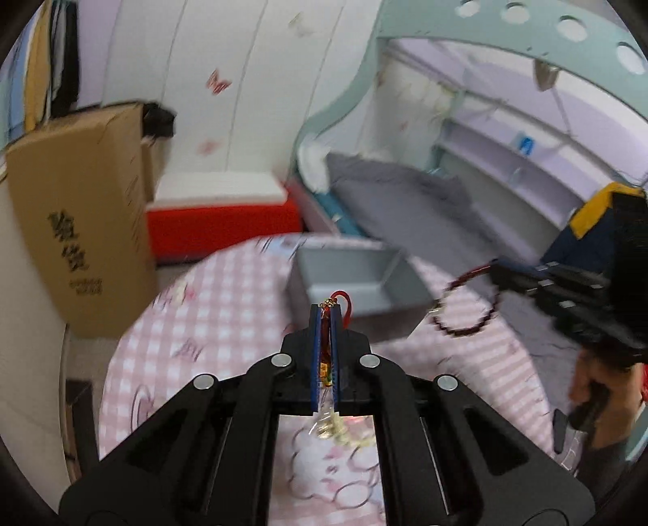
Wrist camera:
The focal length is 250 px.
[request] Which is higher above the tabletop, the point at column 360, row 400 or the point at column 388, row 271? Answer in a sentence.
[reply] The point at column 360, row 400 is higher.
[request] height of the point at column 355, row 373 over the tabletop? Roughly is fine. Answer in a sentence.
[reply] Its height is 6in.
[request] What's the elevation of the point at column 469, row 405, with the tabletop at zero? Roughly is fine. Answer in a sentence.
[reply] Its height is 7in.
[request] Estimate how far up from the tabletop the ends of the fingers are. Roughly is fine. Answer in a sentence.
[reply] The tips are 5in up.
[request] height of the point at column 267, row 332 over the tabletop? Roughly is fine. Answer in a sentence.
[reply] Its height is 0in.
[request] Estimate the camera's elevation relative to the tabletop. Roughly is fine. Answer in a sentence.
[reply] It's 9in up.
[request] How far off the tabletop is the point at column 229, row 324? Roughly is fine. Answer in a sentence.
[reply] Its height is 0in.
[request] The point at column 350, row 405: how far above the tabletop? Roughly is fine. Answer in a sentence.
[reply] Its height is 6in.
